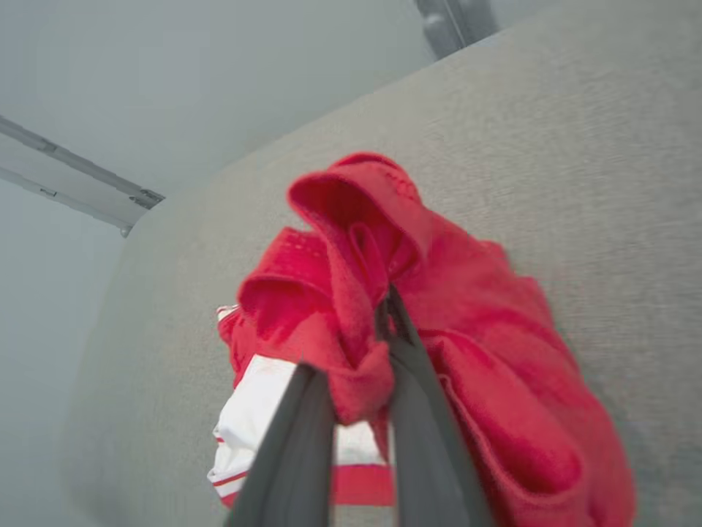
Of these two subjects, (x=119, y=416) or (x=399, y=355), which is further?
(x=119, y=416)

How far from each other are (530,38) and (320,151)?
21.6 centimetres

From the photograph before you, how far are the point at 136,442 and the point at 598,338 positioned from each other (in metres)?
0.44

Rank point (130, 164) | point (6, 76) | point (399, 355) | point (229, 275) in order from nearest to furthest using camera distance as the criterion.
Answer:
point (399, 355)
point (229, 275)
point (6, 76)
point (130, 164)

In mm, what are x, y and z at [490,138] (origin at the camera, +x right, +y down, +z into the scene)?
(104, -93, 268)

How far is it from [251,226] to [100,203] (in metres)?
0.94

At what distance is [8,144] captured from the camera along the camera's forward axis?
2.965 feet

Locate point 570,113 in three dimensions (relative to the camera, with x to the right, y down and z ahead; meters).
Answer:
(0.149, -0.102, 0.242)

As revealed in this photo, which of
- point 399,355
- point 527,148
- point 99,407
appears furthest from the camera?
point 99,407

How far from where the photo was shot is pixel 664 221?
18.6cm

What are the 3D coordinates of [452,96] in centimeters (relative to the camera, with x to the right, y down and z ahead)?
(8.9, -14.6, 31.3)

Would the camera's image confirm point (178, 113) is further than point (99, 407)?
Yes

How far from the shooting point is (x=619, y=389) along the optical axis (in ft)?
0.56

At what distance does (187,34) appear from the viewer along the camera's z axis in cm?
63.8

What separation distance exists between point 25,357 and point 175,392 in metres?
0.69

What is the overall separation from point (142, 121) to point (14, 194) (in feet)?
1.27

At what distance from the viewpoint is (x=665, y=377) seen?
16.4cm

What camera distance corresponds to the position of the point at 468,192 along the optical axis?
25.8 centimetres

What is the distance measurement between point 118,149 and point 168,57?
0.40 m

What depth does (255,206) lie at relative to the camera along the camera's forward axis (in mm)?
413

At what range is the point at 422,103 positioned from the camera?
1.092ft

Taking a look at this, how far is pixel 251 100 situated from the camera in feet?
2.51

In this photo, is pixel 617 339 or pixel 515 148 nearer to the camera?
pixel 617 339
